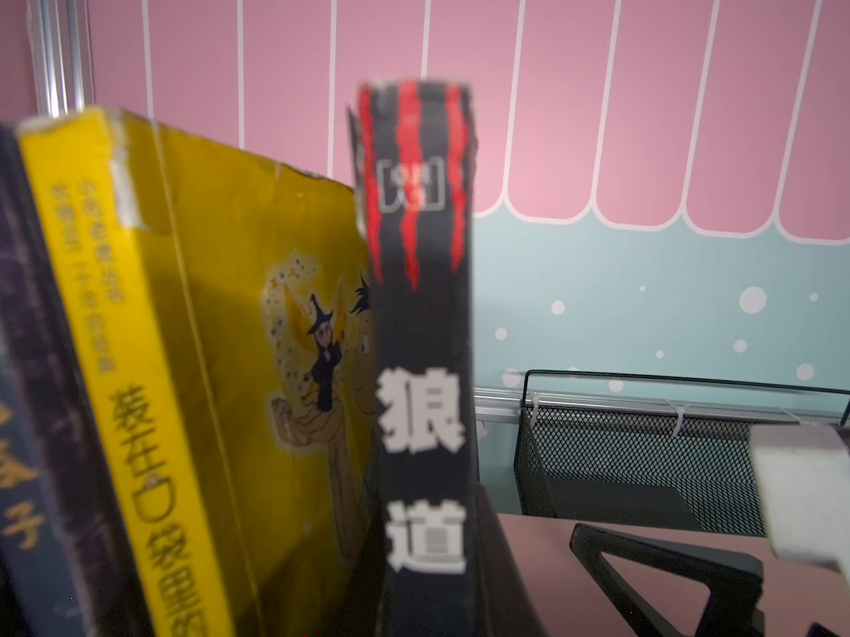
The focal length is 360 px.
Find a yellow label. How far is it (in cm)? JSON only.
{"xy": [93, 249], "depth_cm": 5.4}
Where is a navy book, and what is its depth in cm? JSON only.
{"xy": [86, 565], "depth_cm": 5.5}
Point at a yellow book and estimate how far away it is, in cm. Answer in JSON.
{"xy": [208, 249], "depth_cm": 6.5}
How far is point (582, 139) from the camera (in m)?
0.421
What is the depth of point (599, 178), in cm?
42.7
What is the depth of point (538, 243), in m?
0.441
